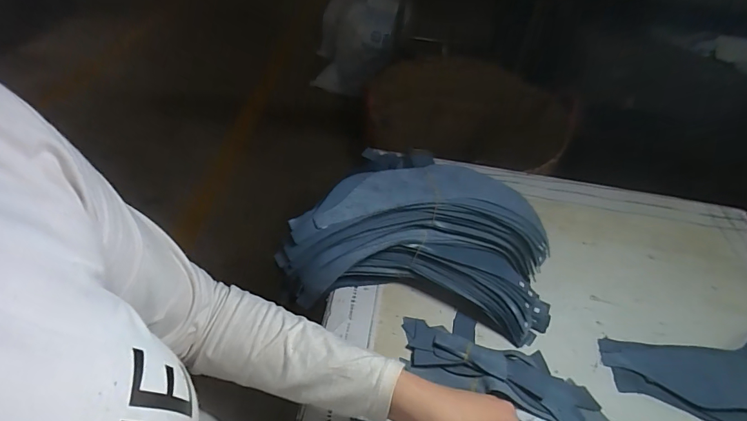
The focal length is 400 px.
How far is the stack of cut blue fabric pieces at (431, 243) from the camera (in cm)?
52.1
